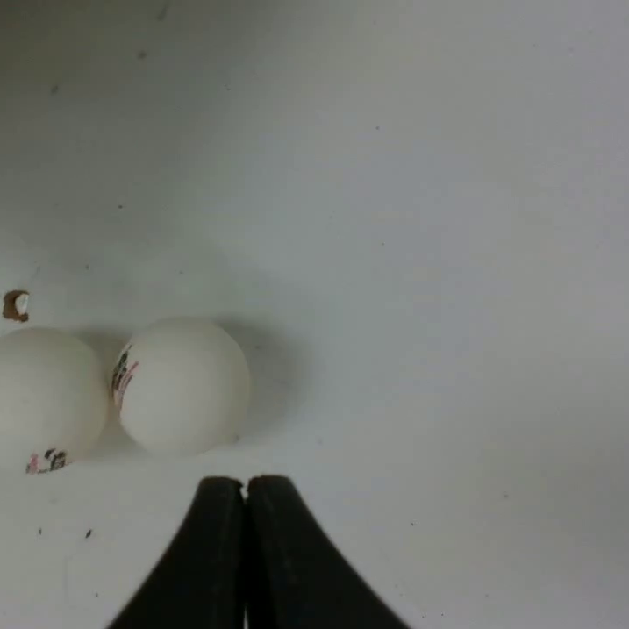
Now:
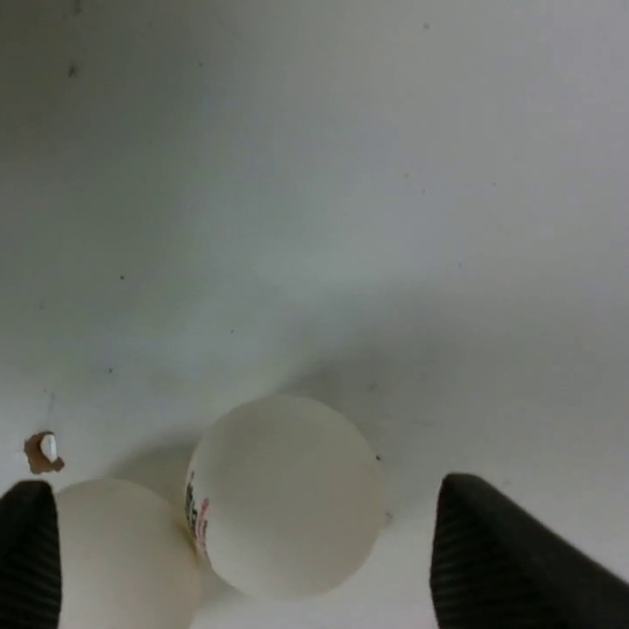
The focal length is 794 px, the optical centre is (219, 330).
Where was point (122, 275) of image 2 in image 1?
[120, 205]
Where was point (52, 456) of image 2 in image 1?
[21, 310]
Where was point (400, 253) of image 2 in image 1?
[310, 266]
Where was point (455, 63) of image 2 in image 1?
[388, 158]
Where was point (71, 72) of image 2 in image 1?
[139, 55]
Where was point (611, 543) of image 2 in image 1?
[375, 509]
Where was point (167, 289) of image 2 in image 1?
[148, 226]
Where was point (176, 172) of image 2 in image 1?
[184, 151]
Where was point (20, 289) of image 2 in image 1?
[45, 186]
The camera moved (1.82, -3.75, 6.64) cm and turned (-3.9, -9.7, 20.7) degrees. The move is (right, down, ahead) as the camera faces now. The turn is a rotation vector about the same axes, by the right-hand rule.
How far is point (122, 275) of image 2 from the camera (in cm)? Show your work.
Match in image 1: (120, 205)
Lens distortion: small
With the camera's turn undone = (120, 205) rotated by (3.9, 9.7, -20.7) degrees = (204, 171)
Shift in y = 171 - 275 = -104 px
Pixels from centre = 171 - 330 = -159 px
Depth = (focal length × move down - pixels from centre × move ahead) / shift = (794 × (-3.75) - (-159) × 6.64) / (-104) = (-2977.5 - (-1055.76)) / (-104) = -1921.74 / (-104) = 18.5 cm
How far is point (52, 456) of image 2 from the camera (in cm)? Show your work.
Match in image 1: (21, 310)
Lens distortion: small
With the camera's turn undone = (21, 310) rotated by (3.9, 9.7, -20.7) degrees = (152, 304)
Shift in y = 304 - 456 = -152 px
Pixels from centre = 304 - 330 = -26 px
Depth = (focal length × move down - pixels from centre × move ahead) / shift = (794 × (-3.75) - (-26) × 6.64) / (-152) = (-2977.5 - (-172.64)) / (-152) = -2804.86 / (-152) = 18.5 cm
